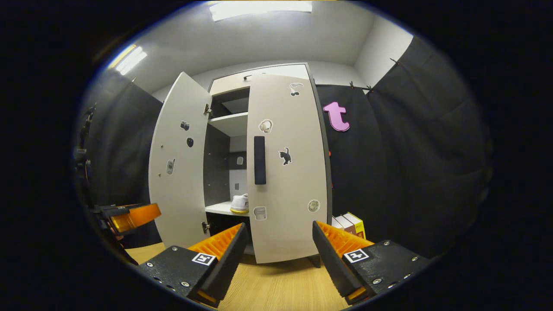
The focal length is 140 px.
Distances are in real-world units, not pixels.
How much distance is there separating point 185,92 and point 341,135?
979 mm

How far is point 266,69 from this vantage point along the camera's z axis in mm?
569

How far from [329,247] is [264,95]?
0.575 m

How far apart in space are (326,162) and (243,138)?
1.817 feet

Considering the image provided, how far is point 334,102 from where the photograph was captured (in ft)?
3.198

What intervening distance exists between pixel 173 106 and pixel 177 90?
0.080 m

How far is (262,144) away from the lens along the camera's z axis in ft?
1.369

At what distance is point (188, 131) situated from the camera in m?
0.428

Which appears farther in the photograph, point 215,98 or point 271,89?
point 215,98

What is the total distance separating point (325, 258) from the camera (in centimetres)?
8.5

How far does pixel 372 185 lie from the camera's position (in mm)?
775

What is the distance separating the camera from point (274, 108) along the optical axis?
49.5 cm

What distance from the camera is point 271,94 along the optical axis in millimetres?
509

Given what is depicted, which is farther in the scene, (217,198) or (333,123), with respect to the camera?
(333,123)

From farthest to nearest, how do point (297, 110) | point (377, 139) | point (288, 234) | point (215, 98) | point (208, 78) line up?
point (208, 78) > point (377, 139) > point (215, 98) > point (297, 110) > point (288, 234)

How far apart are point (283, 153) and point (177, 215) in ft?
1.429

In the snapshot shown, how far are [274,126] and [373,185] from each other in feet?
2.683

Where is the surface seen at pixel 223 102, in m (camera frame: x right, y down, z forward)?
(-0.296, -0.356, 0.662)

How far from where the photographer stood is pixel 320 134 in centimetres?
46.2

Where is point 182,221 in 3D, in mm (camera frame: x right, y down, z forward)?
(-321, 242, 338)

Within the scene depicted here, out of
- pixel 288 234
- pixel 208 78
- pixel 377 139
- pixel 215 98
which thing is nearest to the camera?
pixel 288 234

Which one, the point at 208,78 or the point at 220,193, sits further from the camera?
the point at 208,78

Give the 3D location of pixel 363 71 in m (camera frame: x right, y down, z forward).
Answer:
(1.271, -1.447, 1.313)
